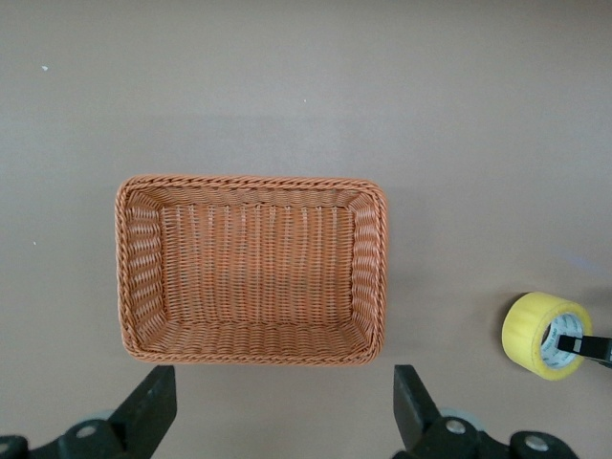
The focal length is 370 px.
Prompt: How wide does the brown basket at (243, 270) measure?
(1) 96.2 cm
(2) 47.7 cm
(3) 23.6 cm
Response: 3

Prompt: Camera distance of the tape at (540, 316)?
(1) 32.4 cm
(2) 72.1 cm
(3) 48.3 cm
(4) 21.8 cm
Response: 3

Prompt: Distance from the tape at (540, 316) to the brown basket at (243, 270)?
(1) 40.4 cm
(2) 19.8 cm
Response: 1

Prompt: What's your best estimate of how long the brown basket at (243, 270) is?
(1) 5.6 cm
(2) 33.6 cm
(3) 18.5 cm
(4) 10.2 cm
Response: 2

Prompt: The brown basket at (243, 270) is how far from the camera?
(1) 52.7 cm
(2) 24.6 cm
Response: 1

